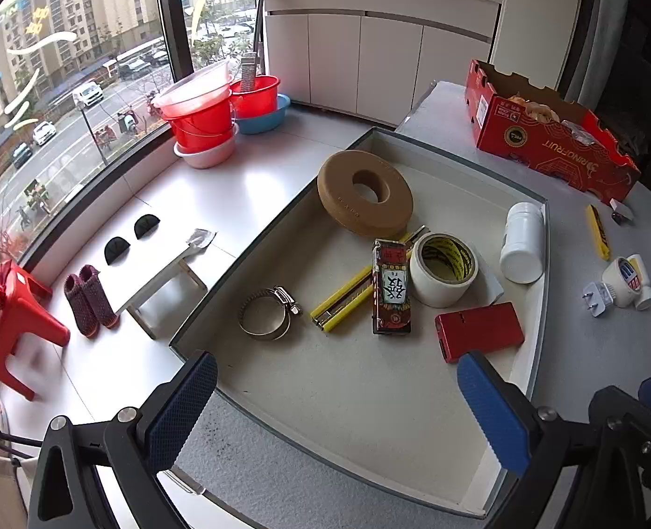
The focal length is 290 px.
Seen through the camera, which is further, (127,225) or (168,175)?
(168,175)

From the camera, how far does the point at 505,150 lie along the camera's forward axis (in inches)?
12.66

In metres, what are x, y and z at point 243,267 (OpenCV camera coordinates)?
(-0.055, 0.002, 0.188)

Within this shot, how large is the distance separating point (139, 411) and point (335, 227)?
20.3 centimetres

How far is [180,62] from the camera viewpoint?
100.7 cm

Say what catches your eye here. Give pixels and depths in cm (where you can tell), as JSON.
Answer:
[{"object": "shallow grey-walled tray", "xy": [538, 326], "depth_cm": 15.5}, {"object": "flat red rectangular case", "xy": [480, 331], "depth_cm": 17.4}, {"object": "thick tan ring-shaped disc", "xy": [365, 193]}, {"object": "white plastic bottle", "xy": [523, 242], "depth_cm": 18.7}, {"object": "pale grey block", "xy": [491, 282], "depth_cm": 18.0}, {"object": "narrow red-and-black printed box", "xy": [392, 289], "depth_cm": 18.5}]

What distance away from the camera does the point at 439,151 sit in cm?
26.7

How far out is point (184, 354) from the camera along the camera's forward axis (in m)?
0.157

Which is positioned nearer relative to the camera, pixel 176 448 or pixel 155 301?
pixel 176 448

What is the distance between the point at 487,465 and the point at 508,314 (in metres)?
0.110

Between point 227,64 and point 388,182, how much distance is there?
1193 millimetres

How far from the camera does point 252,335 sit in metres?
0.179

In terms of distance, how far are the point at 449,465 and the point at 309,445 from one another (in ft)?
0.293

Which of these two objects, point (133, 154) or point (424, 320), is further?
point (133, 154)

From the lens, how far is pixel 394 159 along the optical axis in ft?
0.985

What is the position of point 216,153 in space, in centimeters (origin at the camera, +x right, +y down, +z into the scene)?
(-50.0, -50.3, 117.5)

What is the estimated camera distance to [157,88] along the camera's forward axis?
105.1cm

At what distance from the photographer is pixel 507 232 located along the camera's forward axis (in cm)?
21.2
